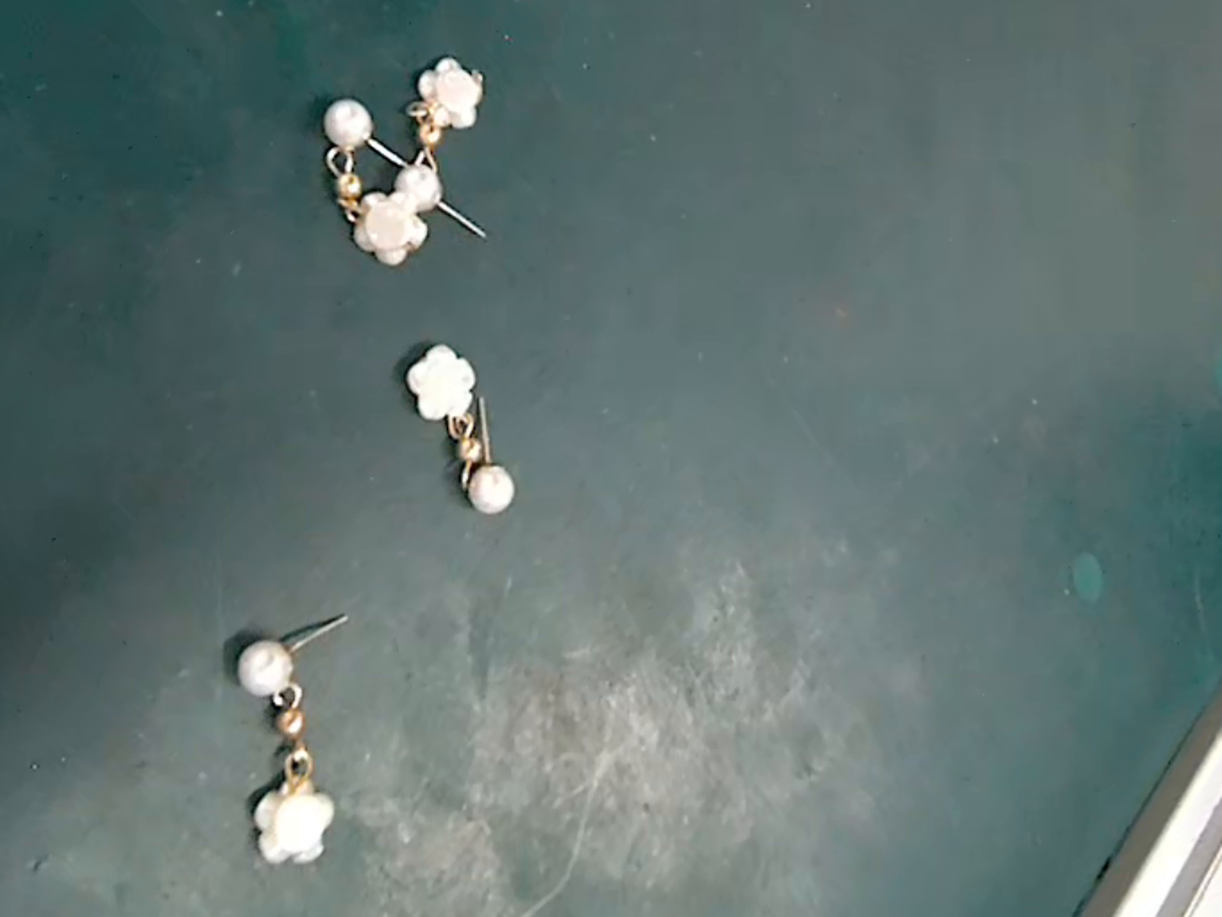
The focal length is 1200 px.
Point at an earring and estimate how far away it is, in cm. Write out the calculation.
Position in the image: (445, 378)
Edge pixels: (429, 350), (497, 513)
Span in pixels = sqrt((497 - 429)^2 + (513 - 350)^2) = 177 px
True span ≈ 3.0 cm
Distance = focal length * true span / span in pixels = 1200 * 3.0 / 177 = 20.3 cm
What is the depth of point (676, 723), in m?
0.230
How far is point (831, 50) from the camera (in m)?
0.277
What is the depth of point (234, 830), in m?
0.184
